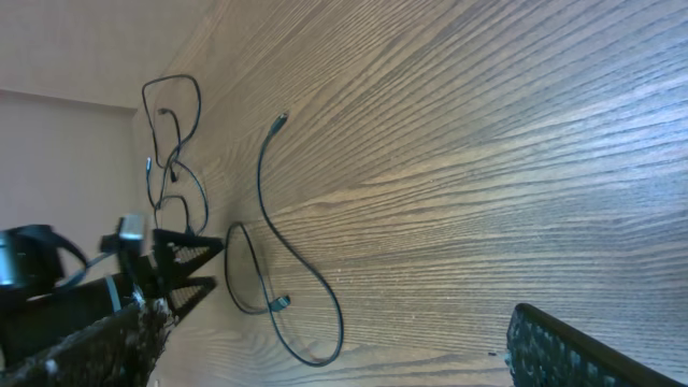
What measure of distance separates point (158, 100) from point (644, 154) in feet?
2.783

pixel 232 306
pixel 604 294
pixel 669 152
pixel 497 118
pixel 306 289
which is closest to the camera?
pixel 669 152

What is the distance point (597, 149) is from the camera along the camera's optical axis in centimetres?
21.9

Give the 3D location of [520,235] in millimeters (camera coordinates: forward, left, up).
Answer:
(252, -131, -32)

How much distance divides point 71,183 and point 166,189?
10.86 inches

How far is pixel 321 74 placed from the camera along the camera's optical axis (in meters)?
0.398

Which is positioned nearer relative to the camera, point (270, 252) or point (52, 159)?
point (270, 252)

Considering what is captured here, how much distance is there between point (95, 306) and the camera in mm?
346

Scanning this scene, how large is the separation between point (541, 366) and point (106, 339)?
3.81 inches

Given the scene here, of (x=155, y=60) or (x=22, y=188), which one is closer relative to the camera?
(x=155, y=60)

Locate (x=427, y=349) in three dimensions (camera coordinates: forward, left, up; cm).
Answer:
(30.9, -7.7, -14.0)

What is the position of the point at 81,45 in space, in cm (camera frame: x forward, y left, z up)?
(63.6, 47.9, 27.0)

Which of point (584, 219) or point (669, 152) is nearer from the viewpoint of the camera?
point (669, 152)

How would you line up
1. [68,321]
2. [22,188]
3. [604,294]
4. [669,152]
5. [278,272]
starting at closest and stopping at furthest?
[669,152] < [604,294] < [68,321] < [278,272] < [22,188]

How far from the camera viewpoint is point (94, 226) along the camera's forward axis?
2.781 ft

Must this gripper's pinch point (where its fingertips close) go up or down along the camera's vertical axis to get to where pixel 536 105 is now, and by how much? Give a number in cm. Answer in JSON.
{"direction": "up", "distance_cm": 9.5}

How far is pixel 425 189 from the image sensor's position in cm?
30.7

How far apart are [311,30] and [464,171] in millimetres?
253

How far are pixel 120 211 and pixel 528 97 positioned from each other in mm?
956

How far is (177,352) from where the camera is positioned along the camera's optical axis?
0.735 m

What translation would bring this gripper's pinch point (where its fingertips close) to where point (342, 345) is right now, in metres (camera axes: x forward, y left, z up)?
(0.289, -0.002, -0.135)

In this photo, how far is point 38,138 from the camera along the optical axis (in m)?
0.800

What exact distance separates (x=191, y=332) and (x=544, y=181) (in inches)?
26.82

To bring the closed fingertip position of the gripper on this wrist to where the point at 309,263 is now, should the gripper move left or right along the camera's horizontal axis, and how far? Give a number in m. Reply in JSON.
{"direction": "left", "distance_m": 0.038}

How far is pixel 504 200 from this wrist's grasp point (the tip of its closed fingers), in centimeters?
20.7

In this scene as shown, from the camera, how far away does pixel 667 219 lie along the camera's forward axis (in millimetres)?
197

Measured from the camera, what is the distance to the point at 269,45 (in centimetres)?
46.9
